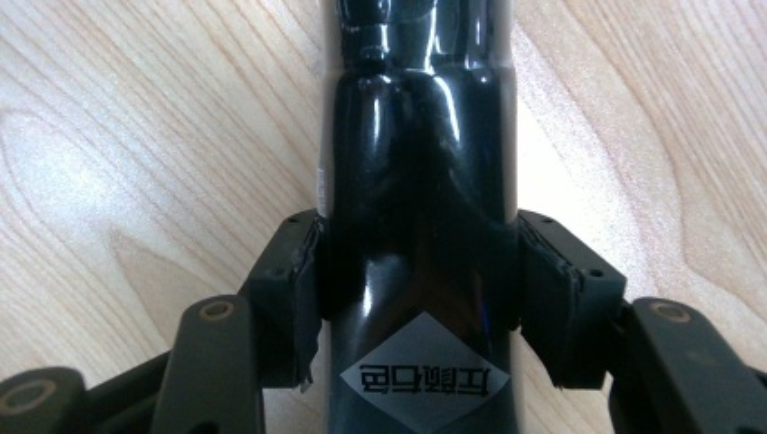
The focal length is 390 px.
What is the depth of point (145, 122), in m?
0.104
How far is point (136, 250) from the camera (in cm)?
10.8
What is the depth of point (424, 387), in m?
0.077
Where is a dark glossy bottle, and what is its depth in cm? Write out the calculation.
Pixel: (418, 194)
Edges: (324, 217), (514, 214)
Size in pixels = sqrt((514 - 324)^2 + (217 - 214)^2) = 190 px
Physical size: about 3.5 cm
Distance = focal length * physical size / size in pixels = 390 * 3.5 / 190 = 7.2 cm
